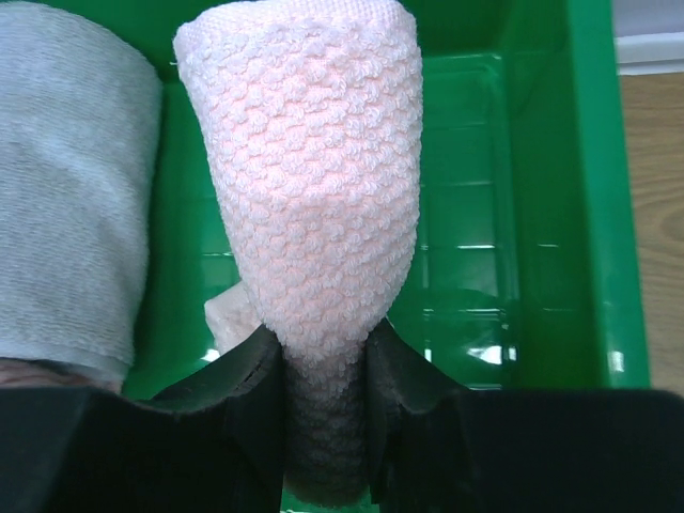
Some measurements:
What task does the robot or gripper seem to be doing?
It seems to be picking up a towel from a container or placing one into it.
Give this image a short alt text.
A black gripper holds a piece of textured fabric over a plastic tray.
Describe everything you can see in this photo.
A black gripper is pinching a pale pink, textured towel above a shiny green tray. A folded or rolled grey towel lies at the left, with more pinkish fabric near it and beneath the gripper. A wood-look surface shows at the right edge.
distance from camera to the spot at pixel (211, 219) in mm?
Roughly 188mm from the viewpoint.
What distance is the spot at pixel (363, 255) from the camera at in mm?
Approximately 102mm.
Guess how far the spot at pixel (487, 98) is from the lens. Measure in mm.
Estimated at 176mm.
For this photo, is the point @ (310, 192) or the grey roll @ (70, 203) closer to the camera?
The point @ (310, 192) is closer to the camera.
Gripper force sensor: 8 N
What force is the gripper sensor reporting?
The gripper force sensor reports 8 N.
